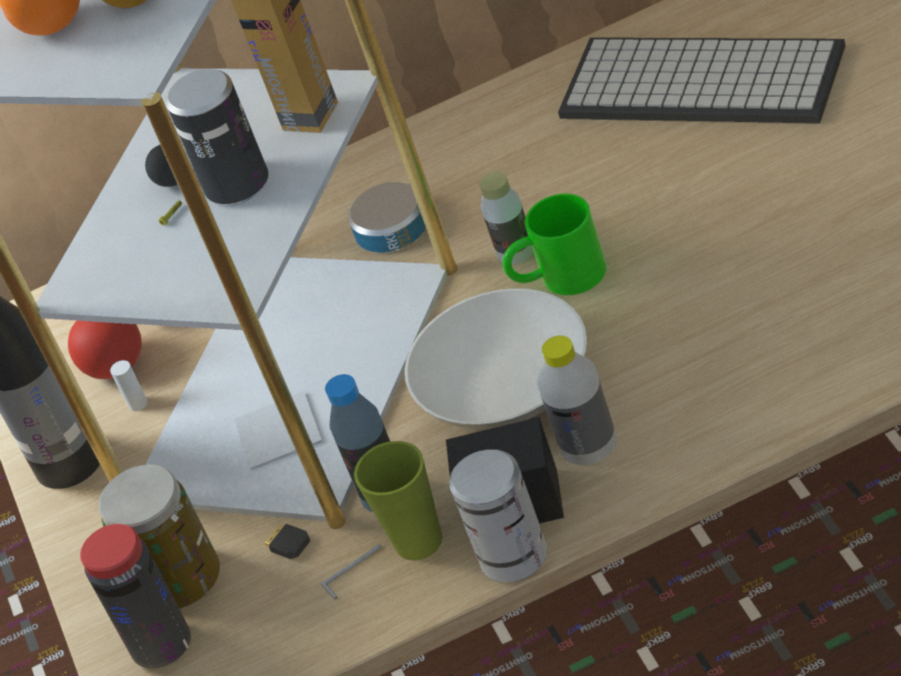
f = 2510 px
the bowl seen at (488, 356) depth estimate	2.58 m
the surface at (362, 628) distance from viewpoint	2.37 m
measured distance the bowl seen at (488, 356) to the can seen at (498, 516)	0.32 m
